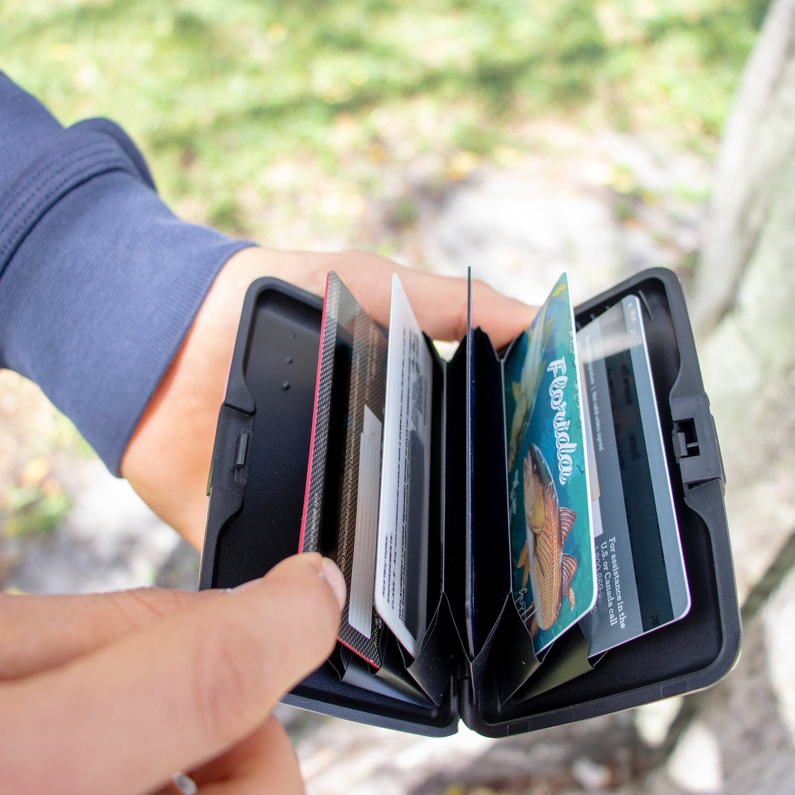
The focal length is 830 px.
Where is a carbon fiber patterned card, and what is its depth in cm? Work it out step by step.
Position in the image: (347, 458)
Edges: (334, 274), (357, 652)
Apparent span = √((357 − 334)² + (652 − 274)²) = 379 px
Physical span ≈ 8.6 cm
Depth = focal length × physical span ÷ apparent span = 830 × 8.6 ÷ 379 = 18.8 cm
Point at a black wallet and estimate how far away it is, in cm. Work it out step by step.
Position in the image: (474, 455)
Edges: (215, 435), (740, 630)
Apparent span = √((740 − 215)² + (630 − 435)²) = 560 px
Physical span ≈ 13.5 cm
Depth = focal length × physical span ÷ apparent span = 830 × 13.5 ÷ 560 = 20.0 cm
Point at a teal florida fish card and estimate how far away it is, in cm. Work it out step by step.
Position in the image: (548, 474)
Edges: (551, 640), (558, 280)
Apparent span = √((558 − 551)² + (640 − 280)²) = 360 px
Physical span ≈ 8.1 cm
Depth = focal length × physical span ÷ apparent span = 830 × 8.1 ÷ 360 = 18.7 cm
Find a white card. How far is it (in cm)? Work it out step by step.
Position in the image: (403, 477)
Edges: (396, 276), (409, 652)
Apparent span = √((409 − 396)² + (652 − 276)²) = 376 px
Physical span ≈ 8.6 cm
Depth = focal length × physical span ÷ apparent span = 830 × 8.6 ÷ 376 = 19.0 cm
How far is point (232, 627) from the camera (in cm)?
14.7
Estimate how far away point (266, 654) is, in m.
0.15
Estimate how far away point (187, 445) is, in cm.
27.1
